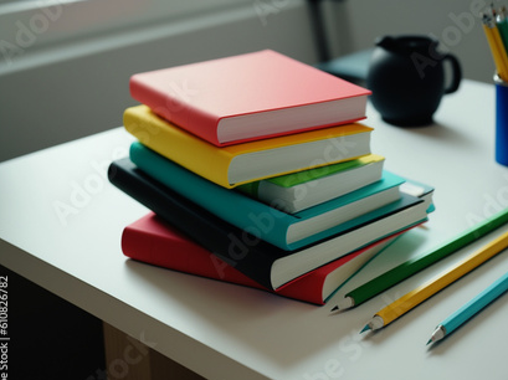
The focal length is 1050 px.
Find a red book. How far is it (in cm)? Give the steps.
Location: (209, 265)
Endpoints: (122, 242), (348, 277)
Apparent size = sqrt((348 - 122)^2 + (277 - 242)^2) = 229 px
Real size ≈ 15.6 cm
Depth = focal length * real size / apparent size = 1050 * 15.6 / 229 = 71.5 cm
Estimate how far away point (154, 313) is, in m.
0.67
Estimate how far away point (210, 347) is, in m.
0.64
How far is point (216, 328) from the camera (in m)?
0.66
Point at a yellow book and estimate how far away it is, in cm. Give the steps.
Location: (247, 153)
Endpoints: (126, 128), (369, 153)
Apparent size = sqrt((369 - 126)^2 + (153 - 128)^2) = 244 px
Real size ≈ 16.3 cm
Depth = focal length * real size / apparent size = 1050 * 16.3 / 244 = 70.1 cm
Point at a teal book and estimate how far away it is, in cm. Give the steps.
Location: (268, 214)
Endpoints: (129, 157), (395, 209)
Apparent size = sqrt((395 - 129)^2 + (209 - 157)^2) = 271 px
Real size ≈ 18.0 cm
Depth = focal length * real size / apparent size = 1050 * 18.0 / 271 = 69.7 cm
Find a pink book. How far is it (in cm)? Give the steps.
Location: (249, 97)
Endpoints: (132, 95), (365, 99)
Apparent size = sqrt((365 - 132)^2 + (99 - 95)^2) = 233 px
Real size ≈ 16.1 cm
Depth = focal length * real size / apparent size = 1050 * 16.1 / 233 = 72.6 cm
